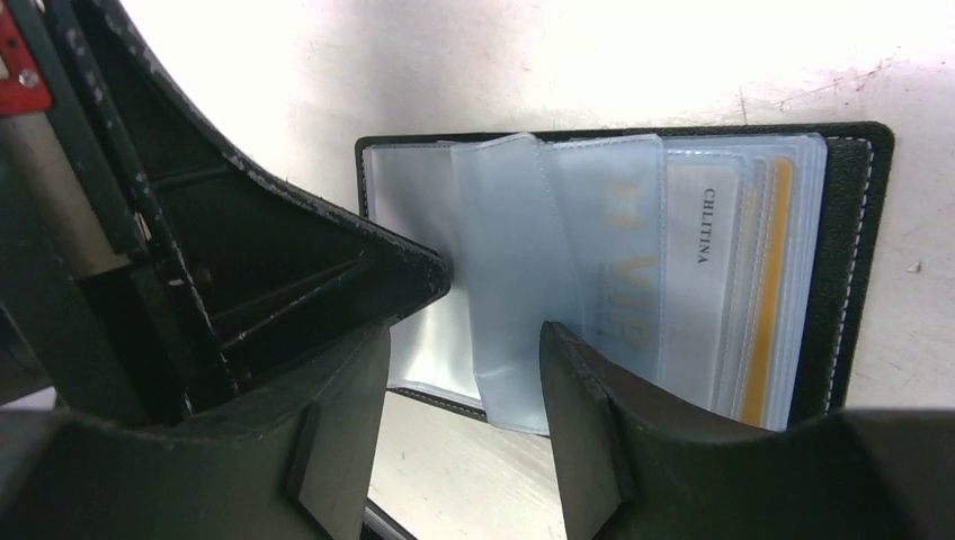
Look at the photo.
Input: Along the direction of approach, how far does the small black stitched-leather card holder @ (439, 180) lie ahead of the tips? Reply in plain English.
Output: About 0.050 m.
Input: If you want to line up with the wallet @ (426, 213), is it a left or a right move? Reply in plain English.
Output: That's left.
Input: To get my fingers lined up with the small black stitched-leather card holder @ (439, 180), which way and how far do I move sideways? Reply in plain English.
Output: It's 0.009 m to the left.
Input: Measured only along the gripper's pointing direction, how far away from the fingertips is the wallet @ (426, 213)? Reply in plain English.
Output: 0.047 m more.
